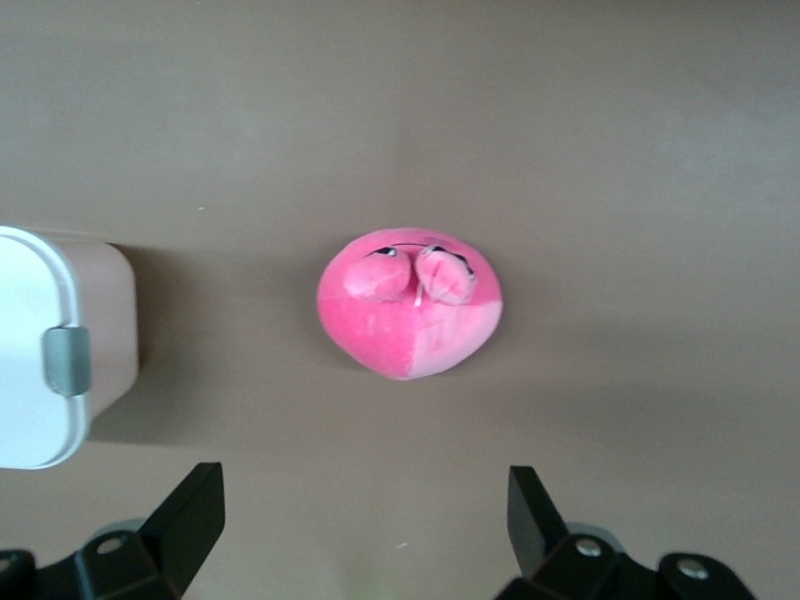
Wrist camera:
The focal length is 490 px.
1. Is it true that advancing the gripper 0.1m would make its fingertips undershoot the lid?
Yep
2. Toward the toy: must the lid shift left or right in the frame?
Right
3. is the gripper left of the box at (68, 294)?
Nope
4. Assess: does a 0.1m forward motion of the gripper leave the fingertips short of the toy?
Yep
